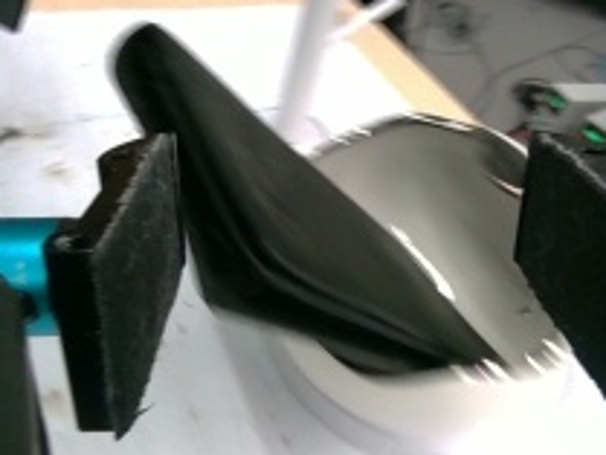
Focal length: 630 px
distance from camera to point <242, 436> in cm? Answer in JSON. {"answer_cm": 26.9}
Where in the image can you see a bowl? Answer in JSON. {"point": [418, 427]}
